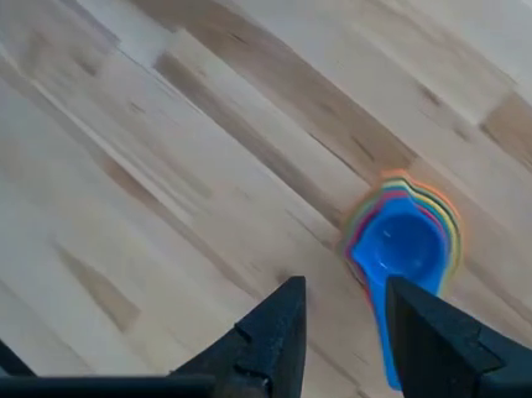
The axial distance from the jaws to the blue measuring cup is fourteen centimetres.
